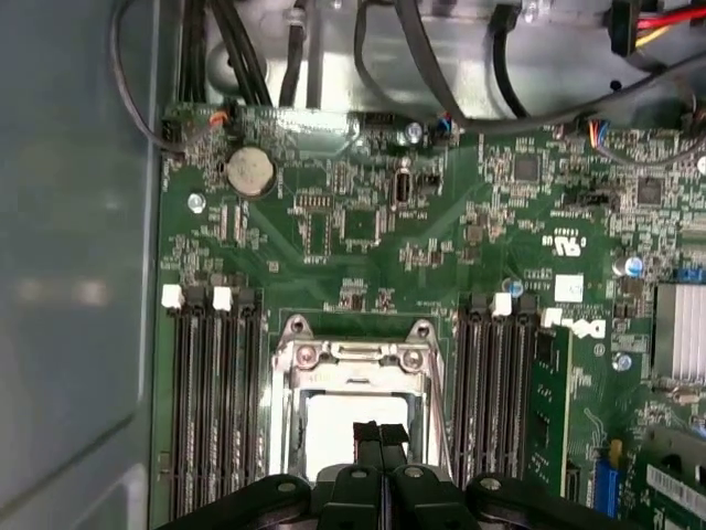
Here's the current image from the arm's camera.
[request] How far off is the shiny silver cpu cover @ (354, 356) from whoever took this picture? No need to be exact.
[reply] 7 inches
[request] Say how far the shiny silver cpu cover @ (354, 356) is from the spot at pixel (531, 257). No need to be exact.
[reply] 4 inches
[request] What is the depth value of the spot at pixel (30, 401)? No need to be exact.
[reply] 5 inches
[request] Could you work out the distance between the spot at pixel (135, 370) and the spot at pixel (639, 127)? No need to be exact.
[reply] 10 inches
